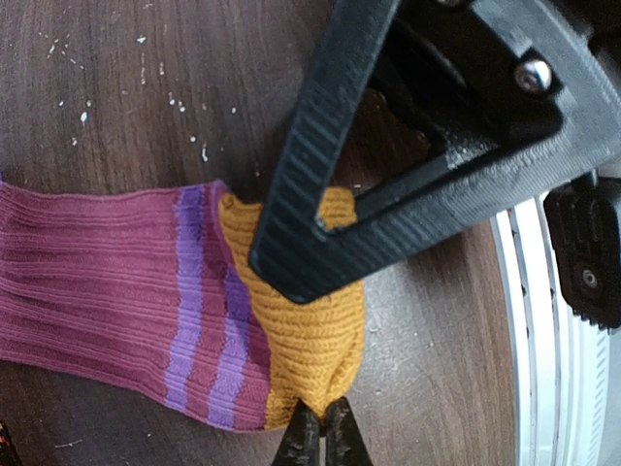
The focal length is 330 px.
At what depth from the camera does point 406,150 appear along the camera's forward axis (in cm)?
15.0

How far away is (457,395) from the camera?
0.510ft

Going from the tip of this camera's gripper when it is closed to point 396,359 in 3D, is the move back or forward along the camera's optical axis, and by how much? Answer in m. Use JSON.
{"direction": "forward", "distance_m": 0.052}

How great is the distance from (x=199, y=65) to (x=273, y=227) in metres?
0.109

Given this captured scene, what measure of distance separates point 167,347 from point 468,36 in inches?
5.29

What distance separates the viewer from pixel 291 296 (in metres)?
0.067

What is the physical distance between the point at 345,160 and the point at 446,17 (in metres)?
0.097

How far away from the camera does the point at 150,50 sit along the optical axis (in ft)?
0.389

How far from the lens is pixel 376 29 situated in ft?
0.148

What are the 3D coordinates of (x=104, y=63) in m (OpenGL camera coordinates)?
(-0.098, 0.082, -0.112)

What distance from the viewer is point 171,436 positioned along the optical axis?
0.116m

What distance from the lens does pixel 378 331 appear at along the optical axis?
143 mm

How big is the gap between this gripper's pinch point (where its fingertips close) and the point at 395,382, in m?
0.065

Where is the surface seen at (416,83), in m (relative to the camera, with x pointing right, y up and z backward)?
(0.029, 0.047, -0.086)

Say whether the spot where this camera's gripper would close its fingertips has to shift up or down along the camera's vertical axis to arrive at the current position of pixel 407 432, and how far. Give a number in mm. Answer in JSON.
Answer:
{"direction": "down", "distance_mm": 46}

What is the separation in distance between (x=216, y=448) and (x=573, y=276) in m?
0.163

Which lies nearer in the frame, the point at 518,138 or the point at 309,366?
the point at 518,138

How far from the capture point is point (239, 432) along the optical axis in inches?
4.89

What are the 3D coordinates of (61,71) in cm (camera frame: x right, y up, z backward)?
(-12.1, 8.1, -10.6)

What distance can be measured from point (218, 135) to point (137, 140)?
0.035 m

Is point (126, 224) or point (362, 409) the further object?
point (362, 409)

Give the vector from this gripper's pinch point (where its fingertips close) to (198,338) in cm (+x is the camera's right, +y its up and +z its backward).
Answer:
(-4.7, 1.6, -2.3)

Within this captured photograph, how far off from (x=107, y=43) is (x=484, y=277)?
226 mm

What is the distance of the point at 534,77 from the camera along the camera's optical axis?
4.5 centimetres

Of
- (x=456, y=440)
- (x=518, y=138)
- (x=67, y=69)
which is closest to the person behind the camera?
(x=518, y=138)

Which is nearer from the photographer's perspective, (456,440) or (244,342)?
(244,342)

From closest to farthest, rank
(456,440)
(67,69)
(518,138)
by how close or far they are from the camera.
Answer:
(518,138)
(67,69)
(456,440)
